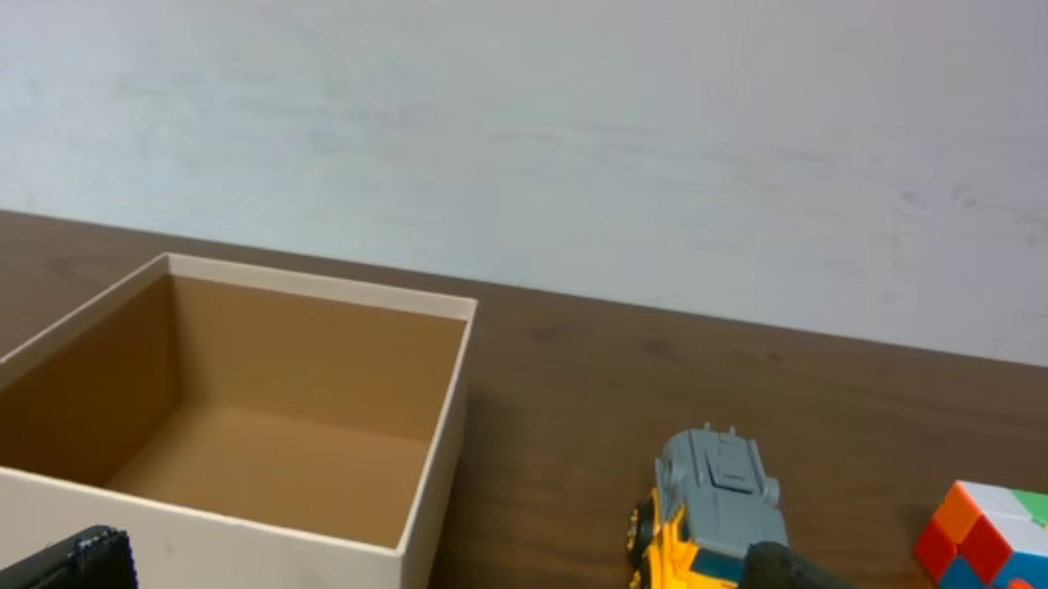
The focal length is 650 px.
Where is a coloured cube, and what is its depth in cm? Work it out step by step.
Pixel: (1013, 550)
Opposite edges: (989, 584), (1040, 526)
Size in pixels = sqrt((1040 - 989)^2 + (584 - 526)^2) = 77 px
True size: about 3.7 cm
Depth = focal length * true size / size in pixels = 650 * 3.7 / 77 = 31.2 cm
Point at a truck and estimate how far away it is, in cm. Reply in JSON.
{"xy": [707, 512], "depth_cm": 26.8}
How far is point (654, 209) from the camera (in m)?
0.551
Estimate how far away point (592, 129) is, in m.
0.530
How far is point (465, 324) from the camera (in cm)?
34.8
